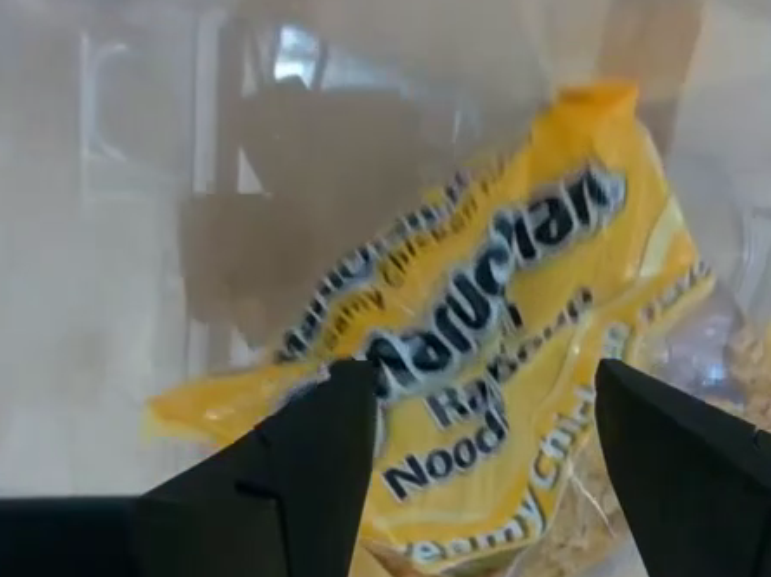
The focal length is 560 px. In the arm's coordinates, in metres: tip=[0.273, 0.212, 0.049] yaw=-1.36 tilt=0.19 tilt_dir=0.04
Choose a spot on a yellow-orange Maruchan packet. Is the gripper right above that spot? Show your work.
Yellow-orange Maruchan packet: at (537, 276)
Where the gripper would land: (481, 378)
Offset right in the image ≈ 0.012 m
Offset up in the image ≈ 0.021 m
Image right, in the arm's axes = (cos(yaw), sin(yaw)) = (cos(-1.36), sin(-1.36)) = (0.209, -0.978)
Image up, in the arm's axes = (-sin(yaw), cos(yaw)) = (0.978, 0.209)
Move = offset right × image right + offset up × image up = 0.012 × (0.209, -0.978) + 0.021 × (0.978, 0.209) = (0.023, -0.007) m
New position = tip + move = (0.273, 0.212) + (0.023, -0.007) = (0.296, 0.205) m
Length of the move = √(0.023² + (-0.007)²) = 0.024 m
Lined up (within 0.02 m)? 0.024 ≥ 0.02, so no
